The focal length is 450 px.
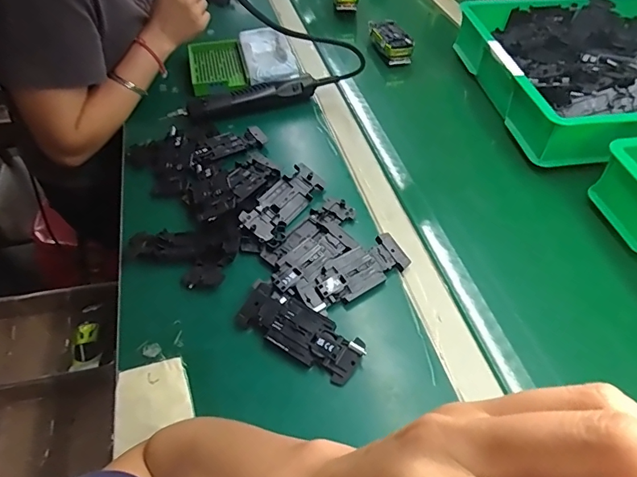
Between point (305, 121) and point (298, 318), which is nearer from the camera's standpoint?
point (298, 318)

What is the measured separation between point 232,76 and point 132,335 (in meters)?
0.469

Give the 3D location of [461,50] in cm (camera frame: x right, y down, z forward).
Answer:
(24.8, -32.7, 78.7)

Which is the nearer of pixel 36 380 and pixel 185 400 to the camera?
pixel 185 400

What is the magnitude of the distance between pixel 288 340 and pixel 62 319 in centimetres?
45.5

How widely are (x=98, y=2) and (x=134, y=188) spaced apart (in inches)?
8.99

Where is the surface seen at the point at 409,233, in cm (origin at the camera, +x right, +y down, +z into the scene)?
(10.8, -0.6, 53.6)

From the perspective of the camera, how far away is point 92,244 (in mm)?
911

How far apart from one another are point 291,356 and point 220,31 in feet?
2.554

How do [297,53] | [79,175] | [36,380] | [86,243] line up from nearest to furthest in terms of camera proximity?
1. [36,380]
2. [79,175]
3. [297,53]
4. [86,243]

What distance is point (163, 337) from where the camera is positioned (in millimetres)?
446

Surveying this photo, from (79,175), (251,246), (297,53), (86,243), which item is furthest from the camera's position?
(86,243)

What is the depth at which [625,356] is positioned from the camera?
0.507 m

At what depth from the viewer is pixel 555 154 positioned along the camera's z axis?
0.597 m

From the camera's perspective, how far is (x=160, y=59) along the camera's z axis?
2.246 ft

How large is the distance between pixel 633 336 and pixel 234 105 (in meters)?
0.593

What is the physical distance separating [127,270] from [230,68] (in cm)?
41.4

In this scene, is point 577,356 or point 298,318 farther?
point 577,356

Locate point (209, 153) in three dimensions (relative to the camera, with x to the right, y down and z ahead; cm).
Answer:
(-14.8, -11.5, 61.2)

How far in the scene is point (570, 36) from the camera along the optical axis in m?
0.774

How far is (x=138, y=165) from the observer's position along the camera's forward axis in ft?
2.007

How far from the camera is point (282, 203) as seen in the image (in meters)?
0.555

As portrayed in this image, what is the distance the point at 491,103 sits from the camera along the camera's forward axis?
0.717m
